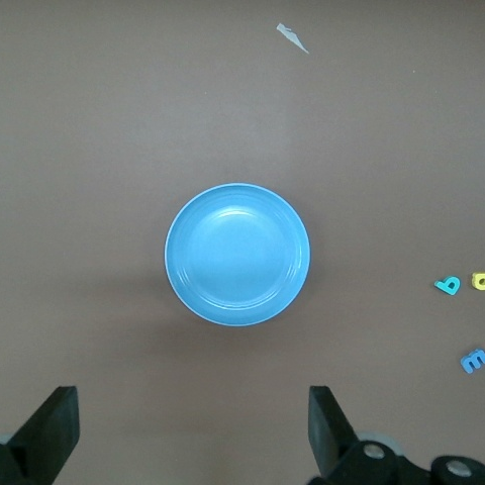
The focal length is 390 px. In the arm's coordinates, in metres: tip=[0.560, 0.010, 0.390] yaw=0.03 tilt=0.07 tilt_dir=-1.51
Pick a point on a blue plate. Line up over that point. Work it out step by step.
Blue plate: at (237, 250)
Where the gripper would land: (211, 246)
Error right in the picture ≈ 0.037 m
Error up in the picture ≈ -0.005 m
Picture right, in the arm's axes = (cos(yaw), sin(yaw)) = (cos(0.03), sin(0.03)) = (1.000, 0.030)
Picture up, in the arm's axes = (-sin(yaw), cos(yaw)) = (-0.030, 1.000)
Move = error right · picture right + error up · picture up = 0.037 · (1.000, 0.030) + (-0.005) · (-0.030, 1.000) = (0.037, -0.004) m
New position = tip + move = (0.560, 0.010) + (0.037, -0.004) = (0.597, 0.006) m
Length of the move = √(0.037² + (-0.004)²) = 0.037 m
Lined up before the move (within 0.02 m)? 0.037 ≥ 0.02, so no
